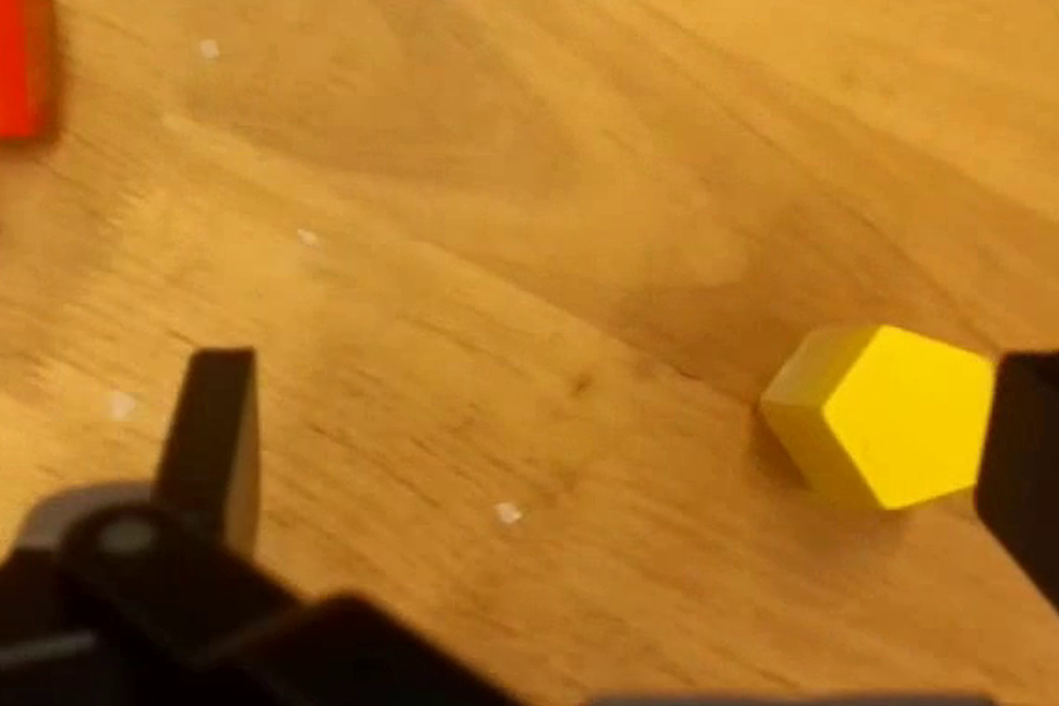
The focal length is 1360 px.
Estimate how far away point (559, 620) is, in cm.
33.0
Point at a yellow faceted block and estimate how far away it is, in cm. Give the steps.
Position in the image: (875, 405)
Edges: (855, 504), (890, 327)
Apparent size = √((890 − 855)² + (504 − 327)²) = 180 px
Physical size ≈ 4.1 cm
Distance = focal length × physical size ÷ apparent size = 1360 × 4.1 ÷ 180 = 31.0 cm
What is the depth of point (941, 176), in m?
0.34
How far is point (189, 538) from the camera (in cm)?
11.4
